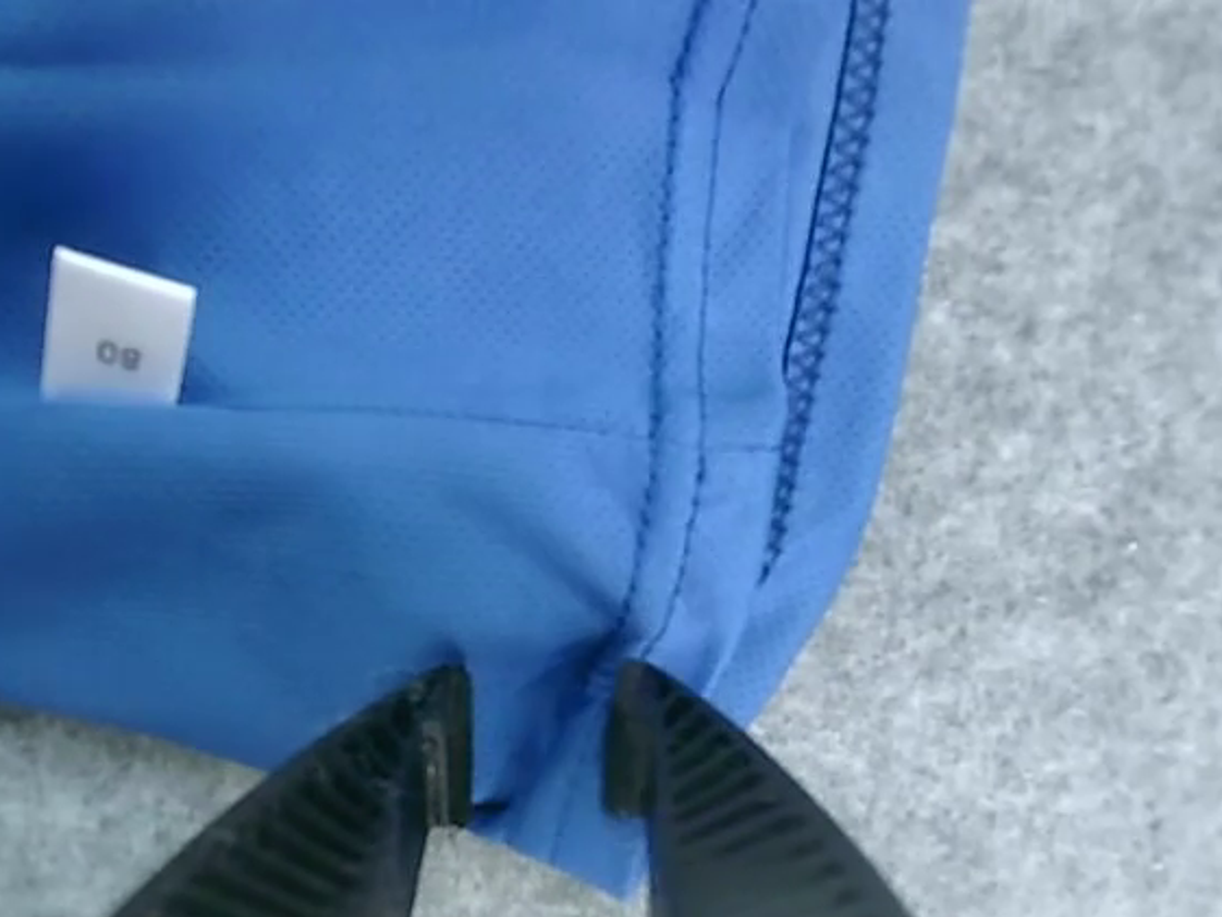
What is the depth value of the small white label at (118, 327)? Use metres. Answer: 0.114
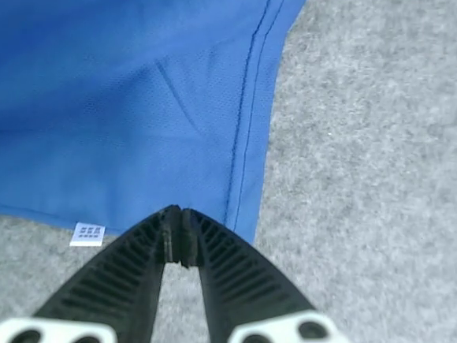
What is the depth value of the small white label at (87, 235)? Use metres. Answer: 0.187
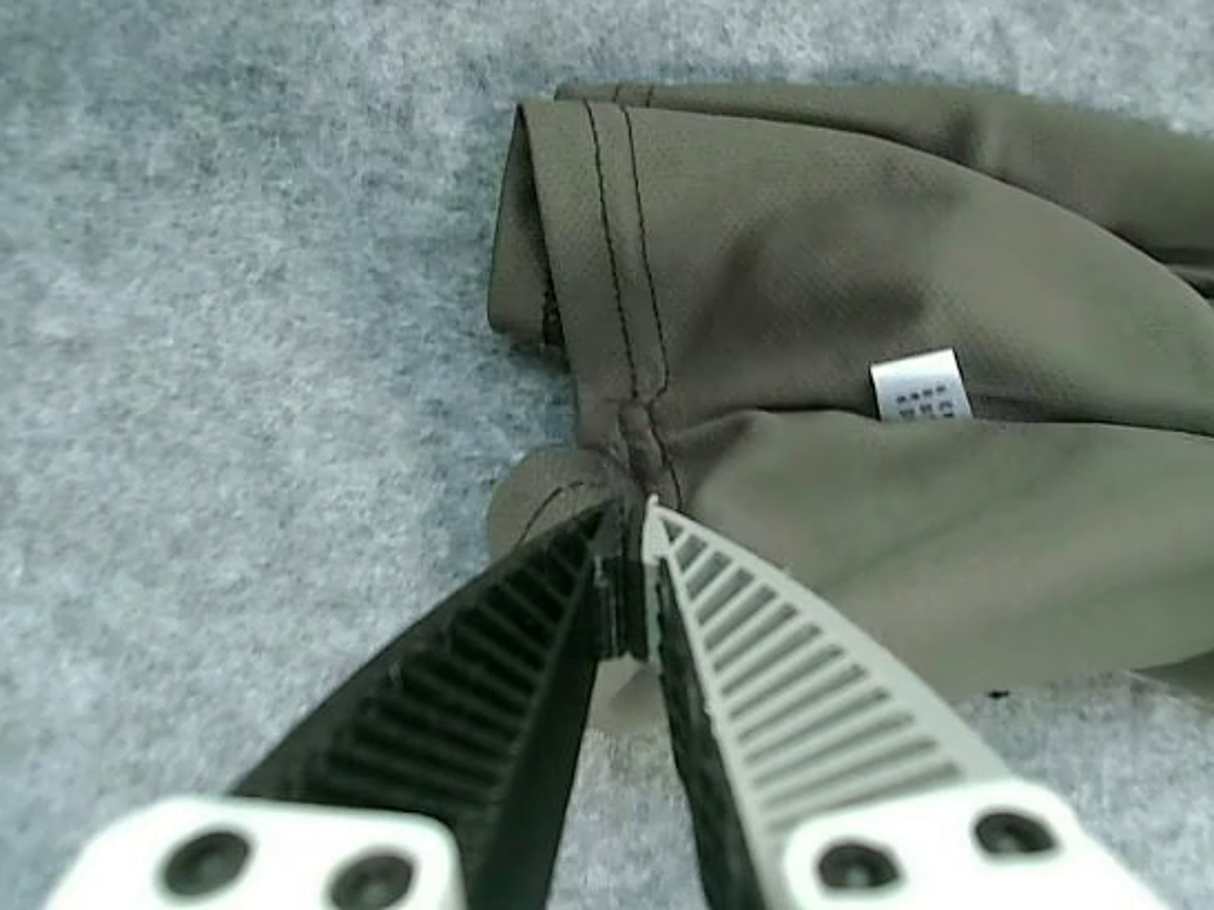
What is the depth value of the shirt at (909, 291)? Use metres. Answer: 0.198
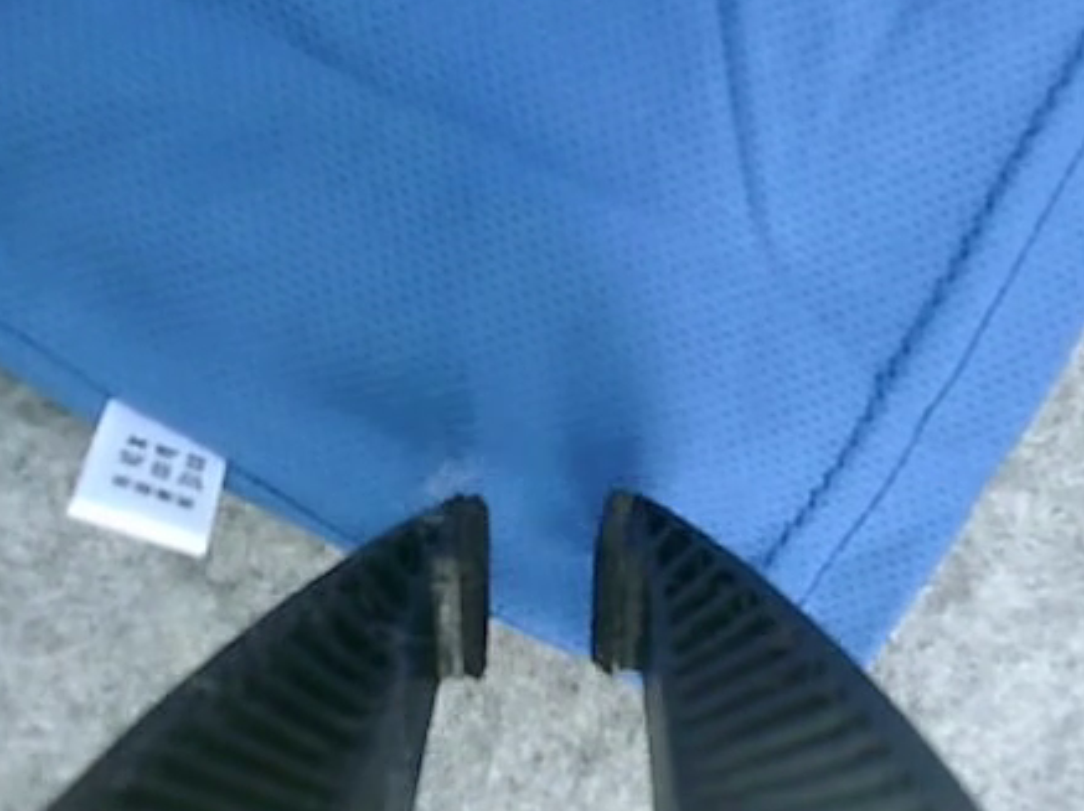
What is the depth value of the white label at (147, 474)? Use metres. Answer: 0.145
